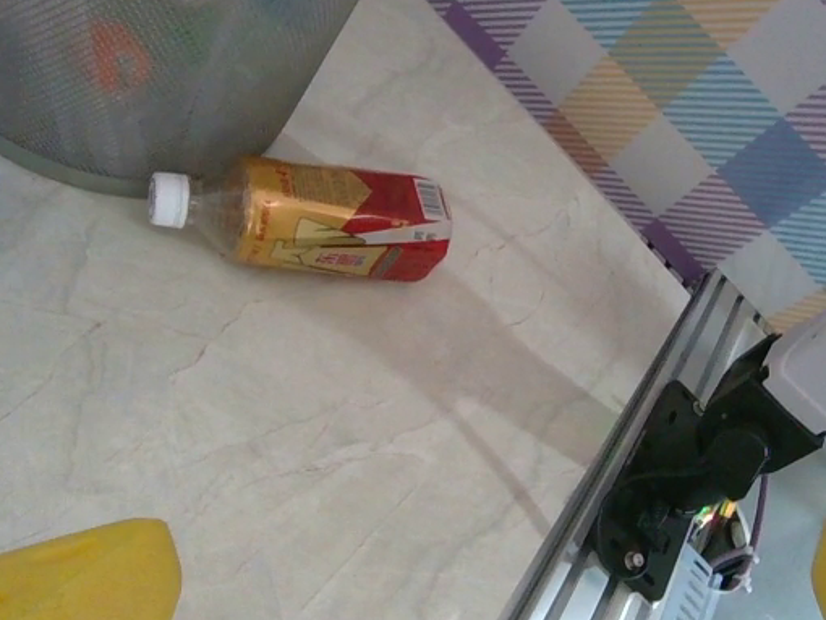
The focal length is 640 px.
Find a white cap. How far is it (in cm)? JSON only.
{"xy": [169, 188], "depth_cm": 35.0}
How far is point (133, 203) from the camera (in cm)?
38.4
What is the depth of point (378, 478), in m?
0.387
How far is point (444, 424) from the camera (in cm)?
43.2
